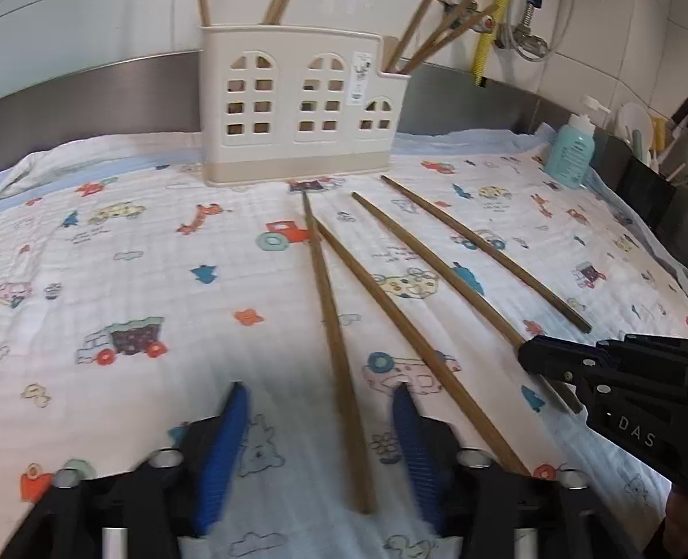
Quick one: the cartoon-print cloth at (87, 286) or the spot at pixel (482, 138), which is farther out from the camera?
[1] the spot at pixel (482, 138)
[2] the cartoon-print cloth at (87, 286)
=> 1
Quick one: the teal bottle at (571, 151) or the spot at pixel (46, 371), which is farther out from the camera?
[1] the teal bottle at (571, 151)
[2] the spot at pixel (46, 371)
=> 1
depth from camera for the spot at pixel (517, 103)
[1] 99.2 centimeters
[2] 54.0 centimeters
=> 2
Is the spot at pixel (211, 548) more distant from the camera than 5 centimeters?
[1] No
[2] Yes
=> 2
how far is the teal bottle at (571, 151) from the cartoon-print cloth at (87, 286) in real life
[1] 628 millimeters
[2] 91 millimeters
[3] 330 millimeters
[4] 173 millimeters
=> 1
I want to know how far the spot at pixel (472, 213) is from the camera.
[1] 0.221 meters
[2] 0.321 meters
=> 2
